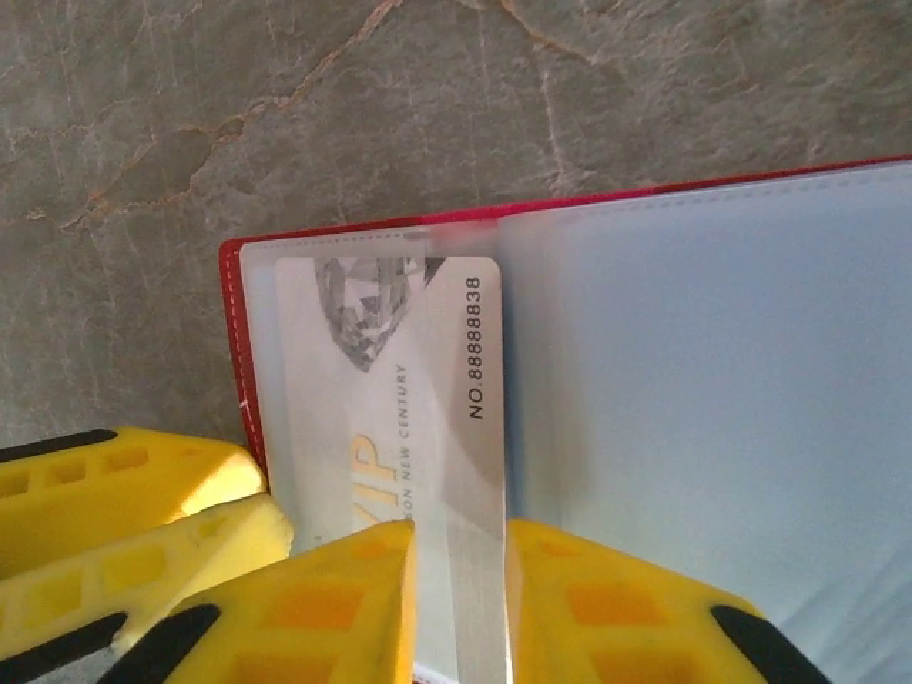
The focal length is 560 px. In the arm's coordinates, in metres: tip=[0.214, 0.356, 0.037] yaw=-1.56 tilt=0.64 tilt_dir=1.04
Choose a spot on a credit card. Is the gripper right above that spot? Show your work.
Credit card: at (413, 369)
Spot straight below the gripper: (491, 524)
Error right in the image: about -0.016 m
Error up in the image: about 0.027 m
Image right, in the arm's axes = (cos(yaw), sin(yaw)) = (cos(-1.56), sin(-1.56)) = (0.011, -1.000)
Image up, in the arm's axes = (-sin(yaw), cos(yaw)) = (1.000, 0.011)
Move = error right * image right + error up * image up = -0.016 * (0.011, -1.000) + 0.027 * (1.000, 0.011) = (0.027, 0.016) m
New position = tip + move = (0.214, 0.356) + (0.027, 0.016) = (0.241, 0.372) m
Length of the move = sqrt(0.027^2 + 0.016^2) = 0.031 m
Lined up (within 0.02 m)? 0.031 >= 0.02, so no
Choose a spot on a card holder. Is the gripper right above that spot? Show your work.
Card holder: at (231, 328)
Spot straight below the gripper: (491, 524)
Error right in the image: about -0.081 m
Error up in the image: about 0.031 m
Image right, in the arm's axes = (cos(yaw), sin(yaw)) = (cos(-1.56), sin(-1.56)) = (0.011, -1.000)
Image up, in the arm's axes = (-sin(yaw), cos(yaw)) = (1.000, 0.011)
Move = error right * image right + error up * image up = -0.081 * (0.011, -1.000) + 0.031 * (1.000, 0.011) = (0.030, 0.081) m
New position = tip + move = (0.214, 0.356) + (0.030, 0.081) = (0.244, 0.437) m
Length of the move = sqrt(0.030^2 + 0.081^2) = 0.086 m
Lined up (within 0.02 m)? 0.086 >= 0.02, so no
